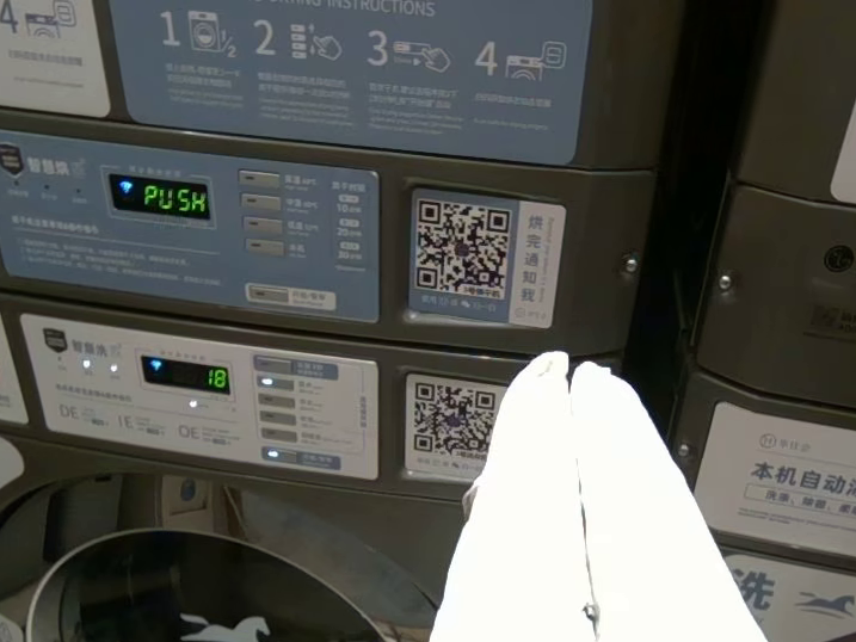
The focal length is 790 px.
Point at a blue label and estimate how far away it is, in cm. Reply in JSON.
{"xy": [419, 75], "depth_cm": 46.4}
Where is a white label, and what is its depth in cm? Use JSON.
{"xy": [817, 487], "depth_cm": 56.4}
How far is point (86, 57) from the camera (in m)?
0.479
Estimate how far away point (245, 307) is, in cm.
55.5
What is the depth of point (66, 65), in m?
0.484
